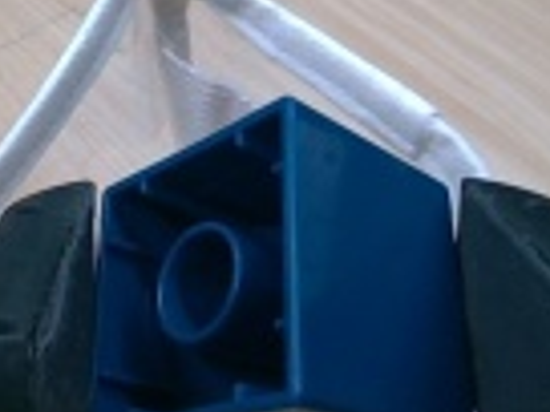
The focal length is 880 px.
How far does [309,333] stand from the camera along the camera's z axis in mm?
83

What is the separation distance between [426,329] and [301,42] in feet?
0.326

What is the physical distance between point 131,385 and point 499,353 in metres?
0.039

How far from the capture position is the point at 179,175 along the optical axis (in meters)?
0.100

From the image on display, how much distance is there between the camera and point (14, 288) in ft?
0.248

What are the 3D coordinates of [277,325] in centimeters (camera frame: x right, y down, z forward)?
(0.0, 1.2, 9.1)

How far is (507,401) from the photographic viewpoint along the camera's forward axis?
0.090 m

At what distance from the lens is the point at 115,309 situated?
101 millimetres

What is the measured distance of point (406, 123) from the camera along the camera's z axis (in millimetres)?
172

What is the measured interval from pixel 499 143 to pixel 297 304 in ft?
1.219

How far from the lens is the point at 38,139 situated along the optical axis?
0.550 feet

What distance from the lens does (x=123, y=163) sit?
16.81 inches

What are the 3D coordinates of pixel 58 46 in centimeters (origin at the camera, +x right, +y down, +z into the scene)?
(-12.1, -8.9, 47.7)

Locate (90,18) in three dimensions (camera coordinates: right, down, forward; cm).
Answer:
(-3.8, -3.9, 17.8)

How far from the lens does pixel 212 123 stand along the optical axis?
220 mm
